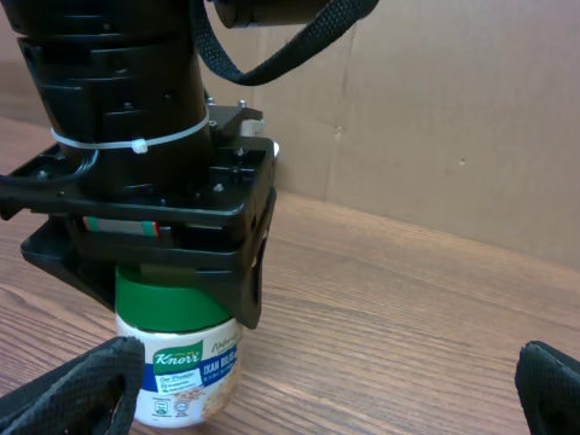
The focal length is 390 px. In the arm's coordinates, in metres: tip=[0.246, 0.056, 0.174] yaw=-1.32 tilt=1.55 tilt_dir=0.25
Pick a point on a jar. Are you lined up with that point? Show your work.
Jar: pixel (187, 331)
Where the gripper would land if it went straight down: below the picture
Offset right in the picture ≈ -0.059 m
Offset up in the picture ≈ 0.074 m
Picture right, in the arm's axes = (cos(yaw), sin(yaw)) = (cos(-1.32), sin(-1.32)) = (0.248, -0.969)
Picture up, in the arm's axes = (-sin(yaw), cos(yaw)) = (0.969, 0.248)
Move = offset right × picture right + offset up × picture up = -0.059 × (0.248, -0.969) + 0.074 × (0.969, 0.248) = (0.057, 0.076) m
Goal = tip + move = (0.246, 0.056) + (0.057, 0.076) = (0.303, 0.132) m
Length of the move = √(0.057² + 0.076²) = 0.095 m
Lined up (within 0.02 m)? 0.095 ≥ 0.02, so no
